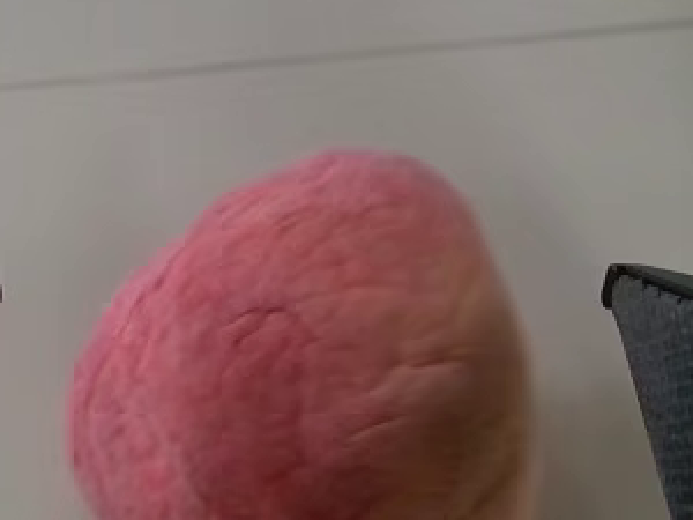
Input: Which is at less depth: pixel (472, 239) or pixel (689, 477)? Reply in plain English.
Output: Pixel (689, 477), I think.
Input: Please tell me the depth of pixel (310, 290) as seen from the camera. Reply in plain English.
Output: I'd say 4.3 inches.
Input: From the peach seen at (303, 396), how far is pixel (509, 495)? Reply in plain English.
Output: Around 1.1 inches.
Input: Estimate the distance between the camera and the peach seen at (303, 396). Reply in plain English.
Output: It's 4.0 inches away.
Input: Say the depth of pixel (509, 495). Reply in plain English.
Output: 4.3 inches or so.
